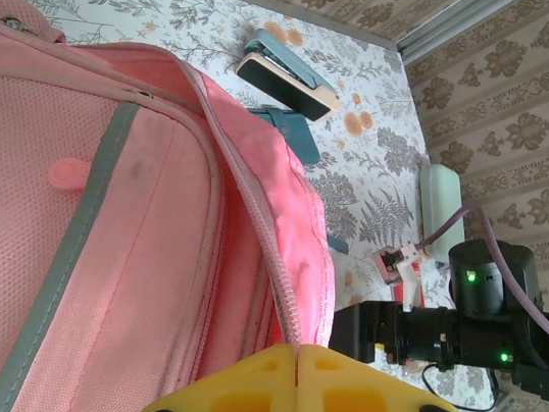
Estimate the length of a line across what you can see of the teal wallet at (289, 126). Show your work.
Actual size ≈ 9.2 cm
Endpoints: (271, 108), (320, 157)
Apparent size = √((320 - 271)² + (157 - 108)²) = 69 px
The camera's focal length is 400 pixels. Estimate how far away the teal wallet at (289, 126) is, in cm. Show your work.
Depth = focal length × actual size / apparent size = 400 × 9.2 / 69 = 53.3 cm
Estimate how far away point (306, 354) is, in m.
0.083
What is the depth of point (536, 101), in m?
0.683
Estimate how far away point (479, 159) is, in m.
0.765
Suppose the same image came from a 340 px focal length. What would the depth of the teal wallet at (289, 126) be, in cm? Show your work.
Depth = focal length × actual size / apparent size = 340 × 9.2 / 69 = 45.3 cm
